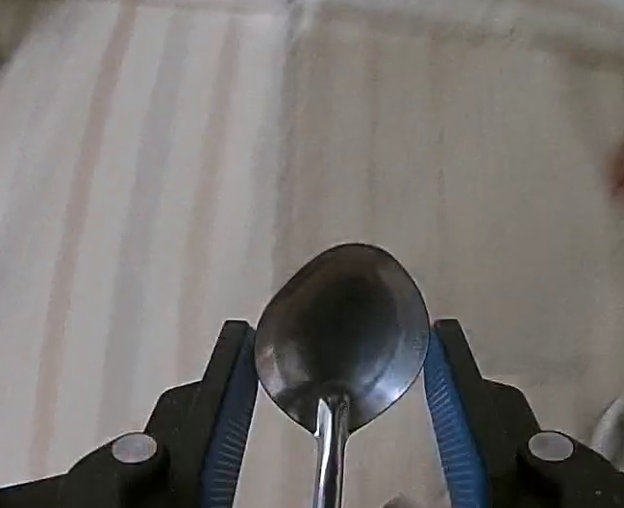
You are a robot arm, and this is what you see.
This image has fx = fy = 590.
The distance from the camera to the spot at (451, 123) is 37.8 cm.
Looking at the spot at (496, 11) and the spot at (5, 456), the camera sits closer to the spot at (5, 456).
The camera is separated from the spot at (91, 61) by 35.9 cm.
